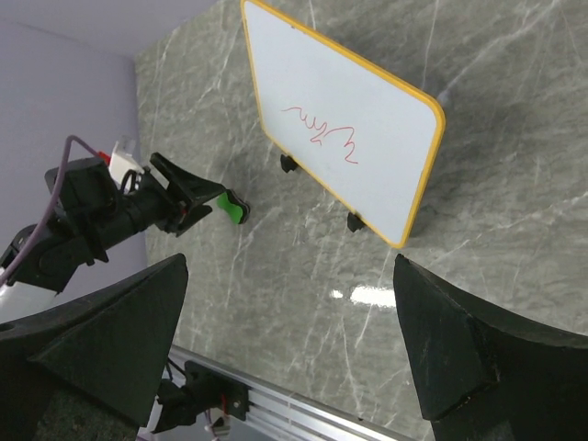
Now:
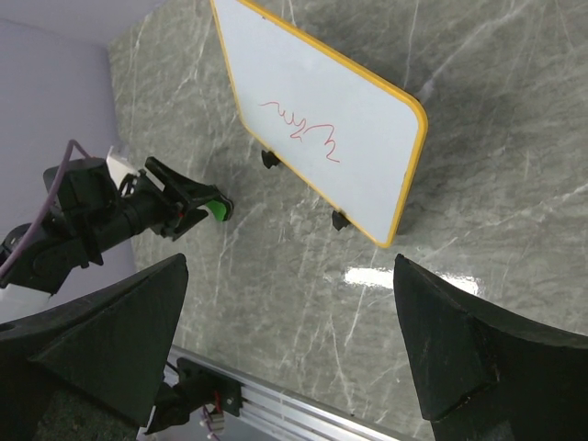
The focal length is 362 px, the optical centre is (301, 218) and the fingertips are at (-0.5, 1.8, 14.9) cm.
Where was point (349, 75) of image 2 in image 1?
[372, 79]
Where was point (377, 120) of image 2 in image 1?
[397, 121]
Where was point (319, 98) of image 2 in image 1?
[341, 102]
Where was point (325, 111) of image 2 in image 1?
[347, 114]
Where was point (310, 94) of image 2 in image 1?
[332, 98]
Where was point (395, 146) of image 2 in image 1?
[413, 145]
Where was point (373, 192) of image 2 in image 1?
[389, 192]
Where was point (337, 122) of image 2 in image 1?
[358, 124]
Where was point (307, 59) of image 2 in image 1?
[332, 65]
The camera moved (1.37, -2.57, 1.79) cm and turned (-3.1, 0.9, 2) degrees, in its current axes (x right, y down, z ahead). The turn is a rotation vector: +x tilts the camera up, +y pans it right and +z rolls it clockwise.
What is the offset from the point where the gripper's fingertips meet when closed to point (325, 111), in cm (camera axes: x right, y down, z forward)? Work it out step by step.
Match in image 1: (347, 114)
Lens distortion: small
Corrected for the turn = (347, 114) rotated by (3.1, -0.9, -2) degrees = (338, 91)
Parallax in y = 91 − 111 = -20 px
Pixels from centre = 91 − 218 = -127 px
Depth = (focal length × move down − pixels from centre × move ahead) ÷ parallax = (362 × (-2.57) − (-127) × 1.79) ÷ (-20) = (-930.34 − (-227.33)) ÷ (-20) = -703.01 ÷ (-20) = 35.2 cm
Right of the camera = (x − centre x) × depth ÷ focal length = (325 − 301) × 35.2 ÷ 362 = 2.3 cm
Down from the camera = (y − centre y) × depth ÷ focal length = (111 − 218) × 35.2 ÷ 362 = -10.4 cm
Offset = (right, down, depth) − fingertips = (2.3, -10.4, 35.2) − (-0.5, 1.8, 14.9) = (2.8, -12.2, 20.3) cm
Would the fingertips close on that exact spot? no
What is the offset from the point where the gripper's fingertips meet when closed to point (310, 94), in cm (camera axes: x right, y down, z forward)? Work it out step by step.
Match in image 1: (332, 98)
Lens distortion: small
Corrected for the turn = (332, 98) rotated by (3.1, -0.9, -2) degrees = (322, 75)
Parallax in y = 75 − 94 = -19 px
Pixels from centre = 75 − 218 = -143 px
Depth = (focal length × move down − pixels from centre × move ahead) ÷ parallax = (362 × (-2.57) − (-143) × 1.79) ÷ (-19) = (-930.34 − (-255.97)) ÷ (-19) = -674.37 ÷ (-19) = 35.5 cm
Right of the camera = (x − centre x) × depth ÷ focal length = (310 − 301) × 35.5 ÷ 362 = 0.9 cm
Down from the camera = (y − centre y) × depth ÷ focal length = (94 − 218) × 35.5 ÷ 362 = -12.2 cm
Offset = (right, down, depth) − fingertips = (0.9, -12.2, 35.5) − (-0.5, 1.8, 14.9) = (1.4, -14.0, 20.6) cm
Would the fingertips close on that exact spot? no
